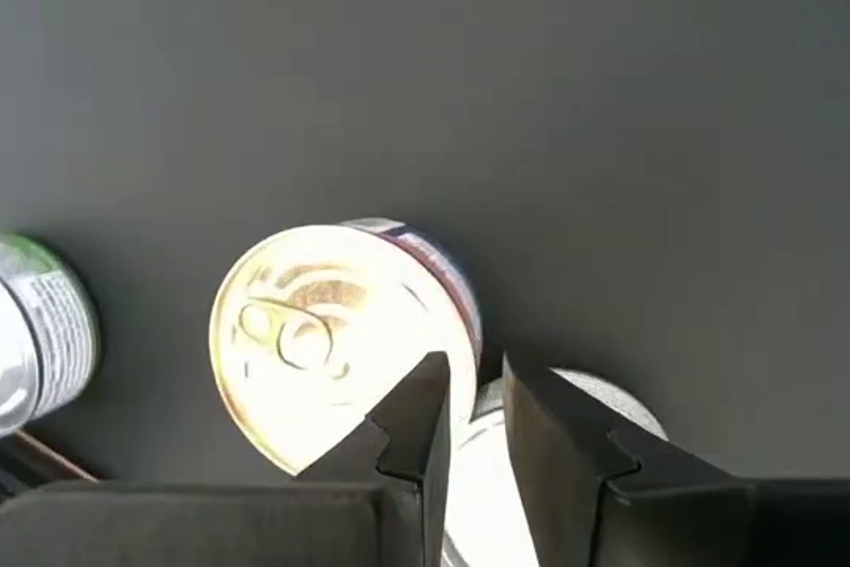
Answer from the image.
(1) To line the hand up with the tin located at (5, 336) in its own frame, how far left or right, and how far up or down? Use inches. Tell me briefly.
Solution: Go 7.0 inches left and 1.3 inches down.
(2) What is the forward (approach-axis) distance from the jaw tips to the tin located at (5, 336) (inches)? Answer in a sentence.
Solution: Ignoring sideways offset, the tin located at (5, 336) is ahead of the fingertips along the tool axis by 3.4 inches.
